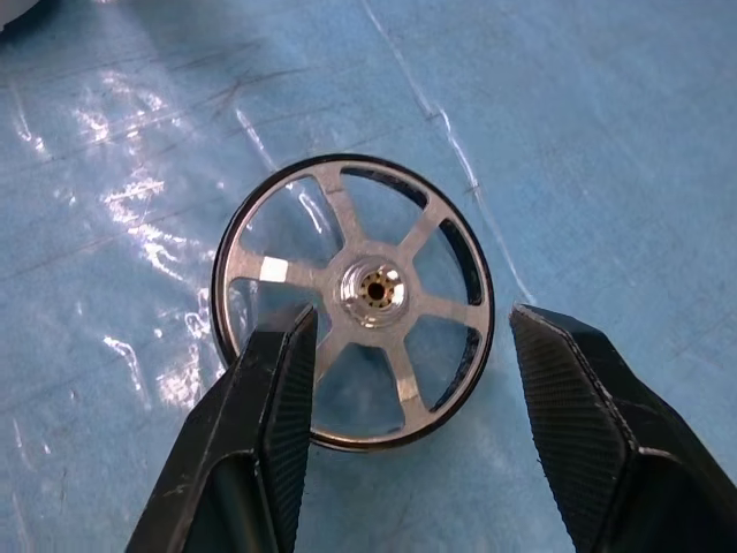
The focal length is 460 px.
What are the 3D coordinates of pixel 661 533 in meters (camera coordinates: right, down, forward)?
(0.040, 0.035, 0.062)

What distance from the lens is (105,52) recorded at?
16.4cm

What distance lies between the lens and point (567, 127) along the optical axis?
0.20 metres

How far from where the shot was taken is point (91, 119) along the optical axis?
0.508ft

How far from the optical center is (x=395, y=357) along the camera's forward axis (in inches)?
4.81

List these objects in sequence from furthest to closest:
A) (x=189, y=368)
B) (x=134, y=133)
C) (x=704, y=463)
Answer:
(x=134, y=133)
(x=189, y=368)
(x=704, y=463)

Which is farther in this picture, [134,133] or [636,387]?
[134,133]

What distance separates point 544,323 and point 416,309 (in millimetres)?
41

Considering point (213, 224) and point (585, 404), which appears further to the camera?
point (213, 224)

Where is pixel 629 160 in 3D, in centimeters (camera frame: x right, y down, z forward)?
(11.6, -5.2, 20.0)

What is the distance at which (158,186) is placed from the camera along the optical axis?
0.497ft

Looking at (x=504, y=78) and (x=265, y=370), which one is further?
(x=504, y=78)

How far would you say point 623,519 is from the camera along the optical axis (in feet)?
0.21

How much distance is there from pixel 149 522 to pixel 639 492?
0.06 meters

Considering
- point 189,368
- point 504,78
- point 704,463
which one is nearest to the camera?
point 704,463

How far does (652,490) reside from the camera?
0.200ft

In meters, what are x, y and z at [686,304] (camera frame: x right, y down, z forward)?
(0.126, 0.010, 0.178)

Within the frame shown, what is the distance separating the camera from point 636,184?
19.5 centimetres

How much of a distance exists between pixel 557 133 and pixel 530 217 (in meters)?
0.05

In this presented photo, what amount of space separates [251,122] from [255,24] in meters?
0.05

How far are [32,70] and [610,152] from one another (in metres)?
0.23

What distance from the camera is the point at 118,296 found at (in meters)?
0.14

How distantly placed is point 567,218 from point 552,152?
0.03m
